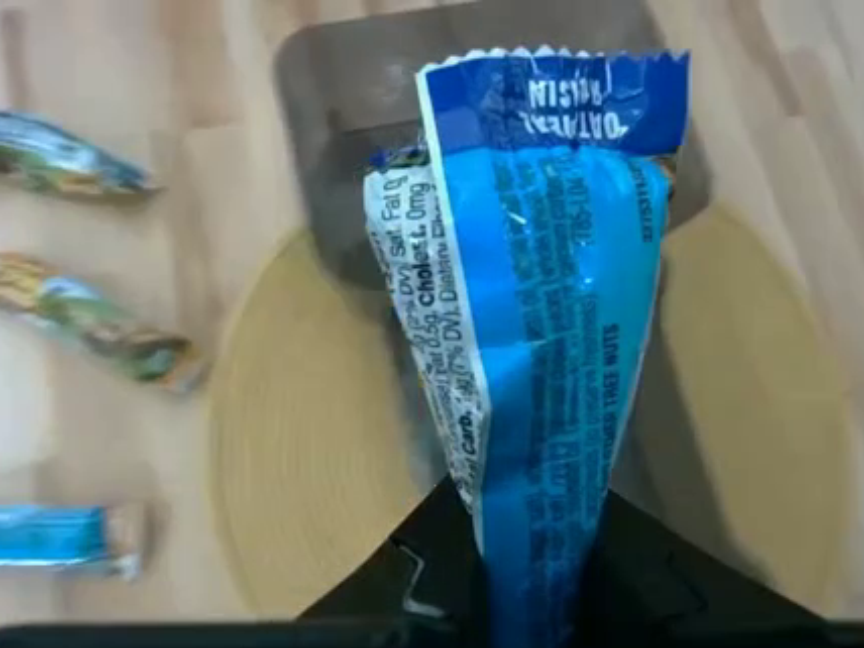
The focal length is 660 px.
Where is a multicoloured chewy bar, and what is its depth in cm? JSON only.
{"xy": [17, 283], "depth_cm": 34.3}
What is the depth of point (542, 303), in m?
0.069
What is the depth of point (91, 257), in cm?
36.8
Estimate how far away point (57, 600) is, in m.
0.328
